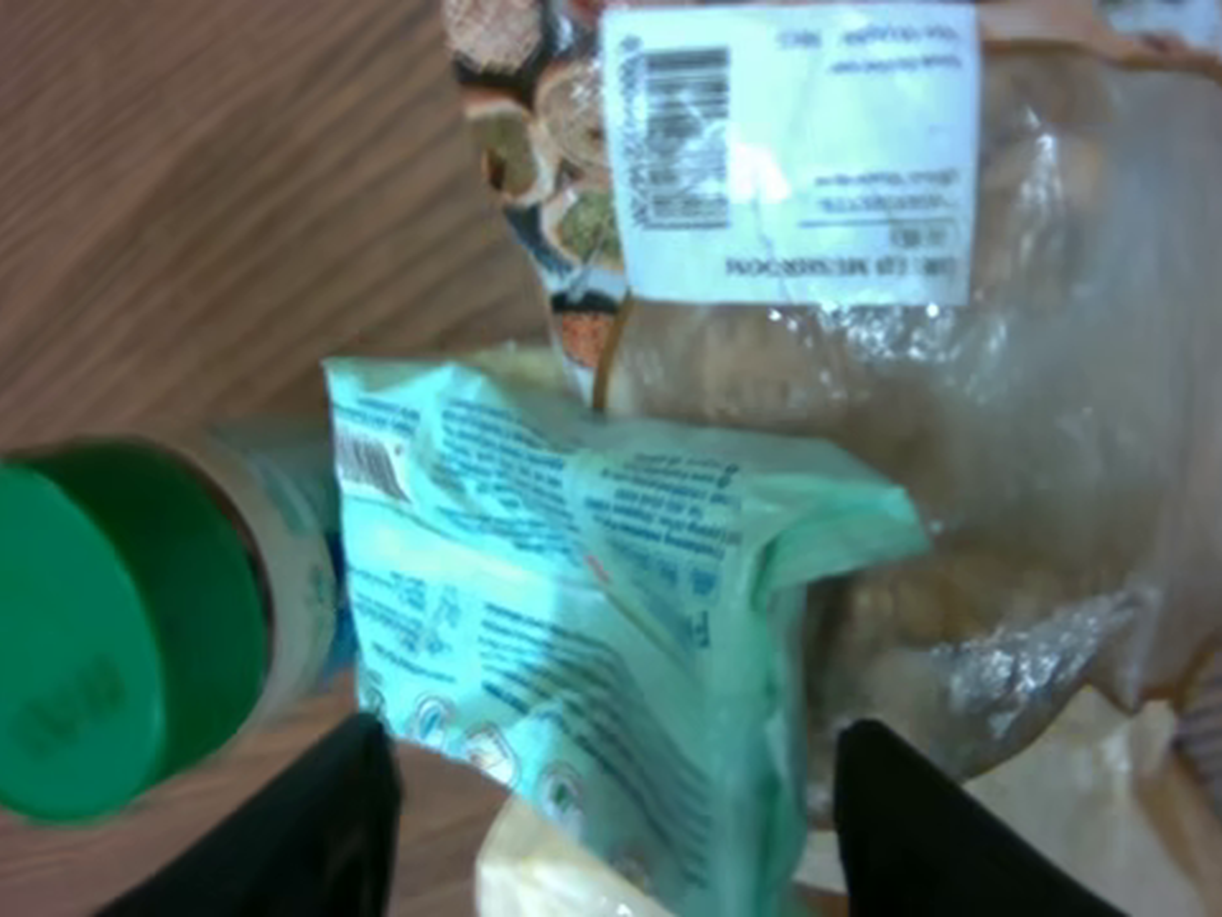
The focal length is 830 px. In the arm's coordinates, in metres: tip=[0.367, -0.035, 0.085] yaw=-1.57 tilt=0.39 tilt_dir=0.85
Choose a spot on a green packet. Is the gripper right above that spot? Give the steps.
Green packet: pixel (584, 551)
Going straight down, the gripper lands at: (666, 705)
Gap right in the image ≈ -0.015 m
Gap up in the image ≈ 0.017 m
Image right, in the arm's axes = (cos(yaw), sin(yaw)) = (cos(-1.57), sin(-1.57)) = (0.001, -1.000)
Image up, in the arm's axes = (-sin(yaw), cos(yaw)) = (1.000, 0.001)
Move = gap right × image right + gap up × image up = -0.015 × (0.001, -1.000) + 0.017 × (1.000, 0.001) = (0.017, 0.015) m
Goal = tip + move = (0.367, -0.035) + (0.017, 0.015) = (0.384, -0.020) m
Distance to move = √(0.017² + 0.015²) = 0.023 m
Lined up (within 0.02 m)? 0.023 ≥ 0.02, so no
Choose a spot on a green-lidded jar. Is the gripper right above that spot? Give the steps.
Green-lidded jar: pixel (115, 610)
Going straight down, the gripper lands at: (666, 705)
Gap right in the image ≈ -0.090 m
Gap up in the image ≈ 0.004 m
Image right, in the arm's axes = (cos(yaw), sin(yaw)) = (cos(-1.57), sin(-1.57)) = (0.001, -1.000)
Image up, in the arm's axes = (-sin(yaw), cos(yaw)) = (1.000, 0.001)
Move = gap right × image right + gap up × image up = -0.090 × (0.001, -1.000) + 0.004 × (1.000, 0.001) = (0.004, 0.090) m
Goal = tip + move = (0.367, -0.035) + (0.004, 0.090) = (0.371, 0.055) m
Distance to move = √(0.004² + 0.090²) = 0.090 m
Lined up (within 0.02 m)? 0.090 ≥ 0.02, so no
